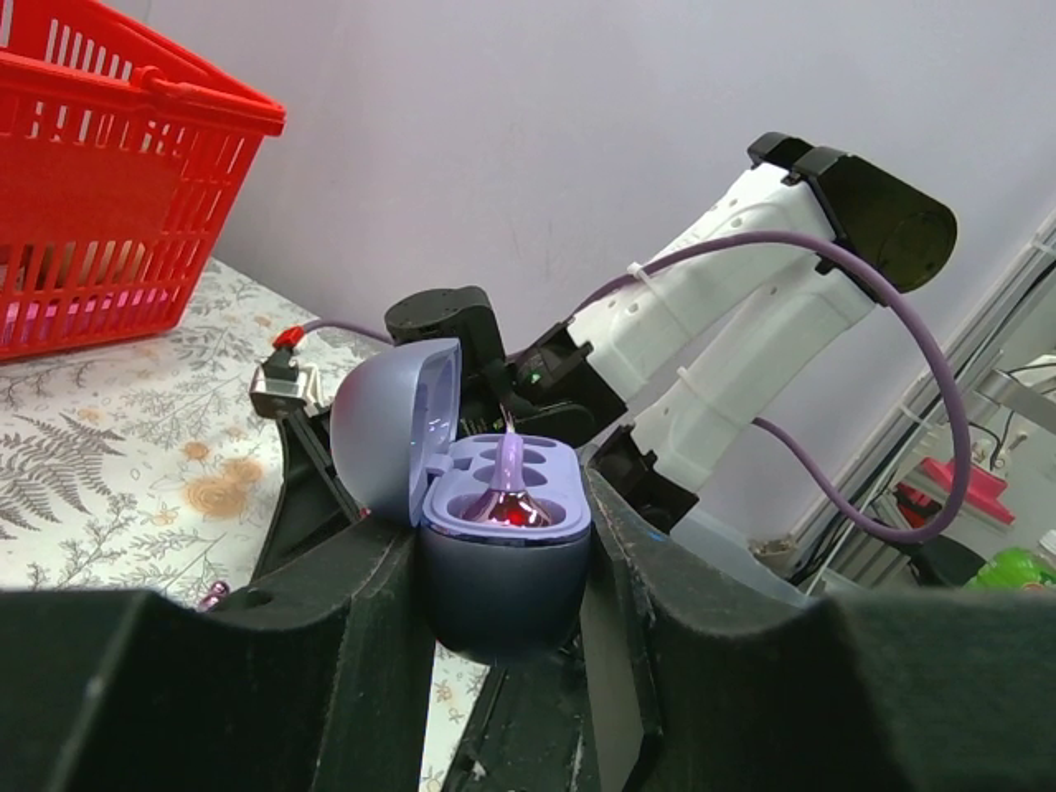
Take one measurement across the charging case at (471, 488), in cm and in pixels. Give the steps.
True span ≈ 5.3 cm
Endpoints: (386, 351), (565, 640)
Apparent span = √((565 - 386)² + (640 - 351)²) = 340 px
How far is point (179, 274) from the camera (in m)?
0.587
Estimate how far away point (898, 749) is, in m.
0.031
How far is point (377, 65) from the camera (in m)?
0.753
